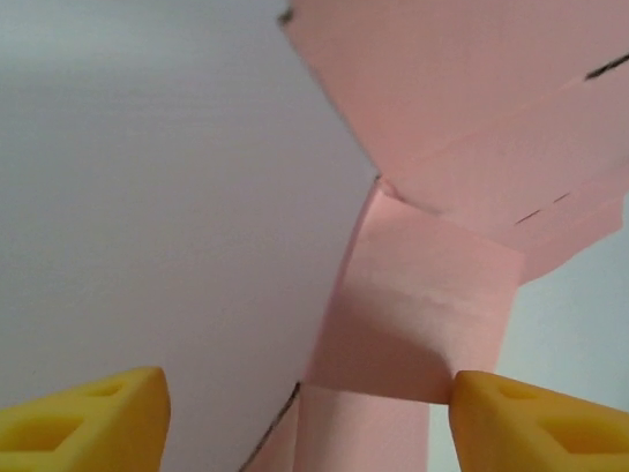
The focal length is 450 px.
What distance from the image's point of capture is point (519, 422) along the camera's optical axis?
0.226 feet

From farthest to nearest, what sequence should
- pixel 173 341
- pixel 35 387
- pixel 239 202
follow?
1. pixel 239 202
2. pixel 173 341
3. pixel 35 387

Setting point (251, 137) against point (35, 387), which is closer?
point (35, 387)

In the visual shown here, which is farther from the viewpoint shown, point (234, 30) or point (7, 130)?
point (234, 30)

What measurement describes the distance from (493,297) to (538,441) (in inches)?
1.60

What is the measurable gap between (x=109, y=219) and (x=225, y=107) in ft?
0.221

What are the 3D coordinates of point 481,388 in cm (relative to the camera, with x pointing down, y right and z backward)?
(2.7, 3.0, -8.1)

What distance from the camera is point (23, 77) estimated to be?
13.8 centimetres

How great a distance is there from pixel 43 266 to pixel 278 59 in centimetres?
13.3

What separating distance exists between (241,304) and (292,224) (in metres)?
0.043

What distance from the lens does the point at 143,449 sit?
0.081 meters

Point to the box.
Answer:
(464, 84)

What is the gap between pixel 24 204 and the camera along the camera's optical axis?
0.135 m

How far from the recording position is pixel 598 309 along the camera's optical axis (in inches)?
15.65

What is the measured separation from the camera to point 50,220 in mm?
138

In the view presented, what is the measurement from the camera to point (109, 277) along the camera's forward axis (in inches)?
5.82

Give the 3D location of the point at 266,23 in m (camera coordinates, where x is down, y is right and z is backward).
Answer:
(-0.098, -0.022, -0.205)

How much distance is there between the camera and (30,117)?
0.453 feet
